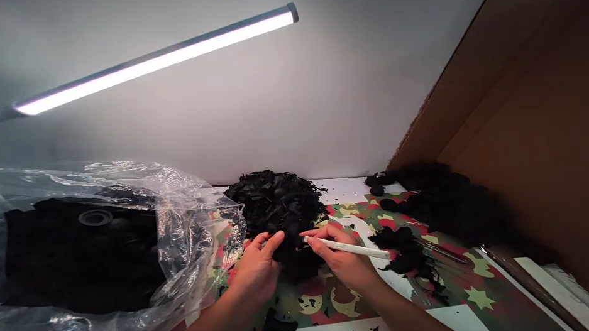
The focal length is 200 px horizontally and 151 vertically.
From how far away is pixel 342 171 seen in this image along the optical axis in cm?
61.2

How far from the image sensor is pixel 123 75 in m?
0.24

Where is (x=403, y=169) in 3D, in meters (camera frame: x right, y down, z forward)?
(0.340, 0.020, 0.610)

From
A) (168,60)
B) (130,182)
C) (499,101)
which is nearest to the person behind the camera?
(168,60)

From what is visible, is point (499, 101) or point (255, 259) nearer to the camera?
point (255, 259)

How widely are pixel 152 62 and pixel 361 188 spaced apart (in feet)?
1.87

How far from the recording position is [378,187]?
1.833 feet

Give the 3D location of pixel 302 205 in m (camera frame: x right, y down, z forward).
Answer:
(0.020, 0.127, 0.461)

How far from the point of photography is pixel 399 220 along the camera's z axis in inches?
18.66

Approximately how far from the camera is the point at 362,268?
26.3cm

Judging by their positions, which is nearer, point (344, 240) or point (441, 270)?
point (344, 240)

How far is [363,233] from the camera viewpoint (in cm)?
43.3

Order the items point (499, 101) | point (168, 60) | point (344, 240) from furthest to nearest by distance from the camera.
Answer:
point (499, 101), point (344, 240), point (168, 60)

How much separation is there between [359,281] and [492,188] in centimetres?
43.4

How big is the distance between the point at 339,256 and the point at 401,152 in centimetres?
45.2

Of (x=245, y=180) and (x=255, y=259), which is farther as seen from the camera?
(x=245, y=180)

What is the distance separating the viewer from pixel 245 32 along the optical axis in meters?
0.24

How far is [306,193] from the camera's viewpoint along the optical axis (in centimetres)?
52.5

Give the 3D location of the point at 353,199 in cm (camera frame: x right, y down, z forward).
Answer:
(16.3, 12.5, 54.2)

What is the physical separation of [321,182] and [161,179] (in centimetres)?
41.1

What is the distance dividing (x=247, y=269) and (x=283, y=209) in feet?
0.65

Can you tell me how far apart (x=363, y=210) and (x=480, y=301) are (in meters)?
0.27

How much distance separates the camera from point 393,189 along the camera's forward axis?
0.58m
